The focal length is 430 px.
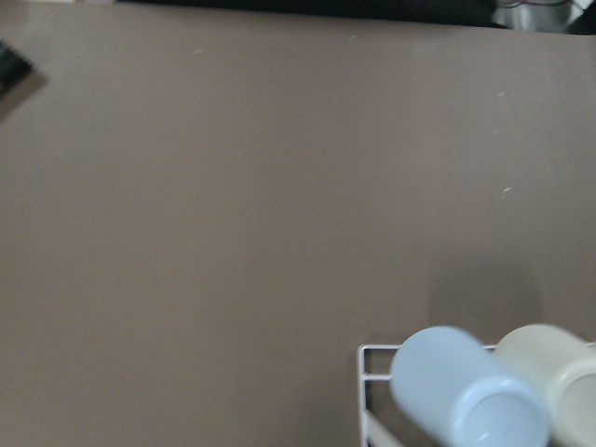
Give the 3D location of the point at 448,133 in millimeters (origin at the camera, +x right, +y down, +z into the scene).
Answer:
(149, -92, 431)

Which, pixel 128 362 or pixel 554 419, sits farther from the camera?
pixel 128 362

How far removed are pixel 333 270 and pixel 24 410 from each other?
287 millimetres

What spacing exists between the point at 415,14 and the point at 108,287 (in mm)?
407

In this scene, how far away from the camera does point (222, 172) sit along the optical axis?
0.408m

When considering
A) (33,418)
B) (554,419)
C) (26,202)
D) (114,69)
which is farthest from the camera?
(114,69)

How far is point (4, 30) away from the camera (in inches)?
16.50

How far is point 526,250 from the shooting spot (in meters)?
0.414

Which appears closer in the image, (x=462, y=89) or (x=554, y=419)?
(x=554, y=419)

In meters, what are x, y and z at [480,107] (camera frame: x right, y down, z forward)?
(0.184, -0.120, 0.439)

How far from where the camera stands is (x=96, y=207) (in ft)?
1.291

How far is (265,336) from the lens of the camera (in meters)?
0.383

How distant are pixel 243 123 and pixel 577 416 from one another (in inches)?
13.57

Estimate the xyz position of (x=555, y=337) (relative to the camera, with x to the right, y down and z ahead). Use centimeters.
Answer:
(17.4, 7.5, 29.2)

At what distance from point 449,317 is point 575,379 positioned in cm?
14.5

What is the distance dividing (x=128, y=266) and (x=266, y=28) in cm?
27.0

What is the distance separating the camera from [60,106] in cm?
40.8

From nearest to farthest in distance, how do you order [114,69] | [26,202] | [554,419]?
[554,419]
[26,202]
[114,69]

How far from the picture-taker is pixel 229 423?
36.8 centimetres

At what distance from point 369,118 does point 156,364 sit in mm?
301

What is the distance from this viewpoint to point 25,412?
0.358m

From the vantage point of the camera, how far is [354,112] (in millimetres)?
428

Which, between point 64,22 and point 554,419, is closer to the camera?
point 554,419
